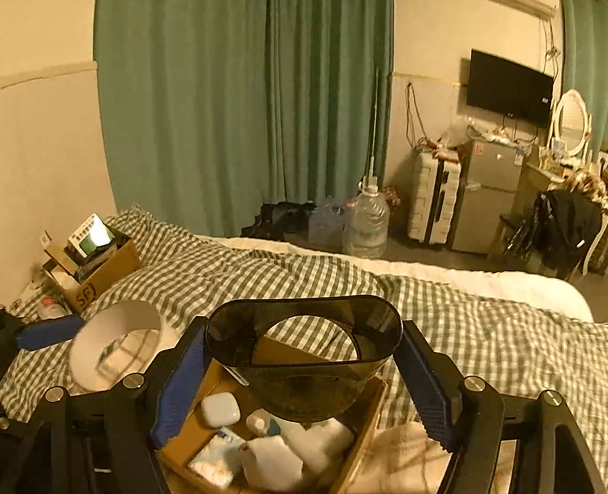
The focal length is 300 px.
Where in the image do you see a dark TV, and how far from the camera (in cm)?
(511,86), 152.2 cm

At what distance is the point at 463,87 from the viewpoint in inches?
66.67

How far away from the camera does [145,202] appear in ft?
3.494

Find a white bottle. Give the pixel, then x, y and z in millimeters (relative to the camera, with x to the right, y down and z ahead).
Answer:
[276,463], at (-28, 219, 243)

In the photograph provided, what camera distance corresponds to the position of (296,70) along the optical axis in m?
1.979

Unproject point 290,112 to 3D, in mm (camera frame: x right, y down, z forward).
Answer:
(-103, -1040, 2142)

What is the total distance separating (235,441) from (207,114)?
4.789 feet

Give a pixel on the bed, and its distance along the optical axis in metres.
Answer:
[474, 320], 0.428 metres

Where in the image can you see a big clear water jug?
[368,221]

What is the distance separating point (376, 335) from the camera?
11.8 centimetres

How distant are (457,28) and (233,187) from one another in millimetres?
1961

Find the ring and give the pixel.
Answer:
(117, 344)

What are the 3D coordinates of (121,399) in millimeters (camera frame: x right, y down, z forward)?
(-52, 43, 65)

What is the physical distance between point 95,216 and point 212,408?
495 millimetres

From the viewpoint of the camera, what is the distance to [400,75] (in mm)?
1808

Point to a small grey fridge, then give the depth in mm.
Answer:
(489, 195), 1662 mm

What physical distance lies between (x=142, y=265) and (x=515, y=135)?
242.1 centimetres

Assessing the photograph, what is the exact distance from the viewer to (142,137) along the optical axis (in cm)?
97.2

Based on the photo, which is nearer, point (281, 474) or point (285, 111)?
point (281, 474)

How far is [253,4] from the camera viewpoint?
1.515 meters

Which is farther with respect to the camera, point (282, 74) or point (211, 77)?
point (282, 74)

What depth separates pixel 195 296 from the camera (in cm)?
45.5

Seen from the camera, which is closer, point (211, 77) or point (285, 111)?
point (211, 77)
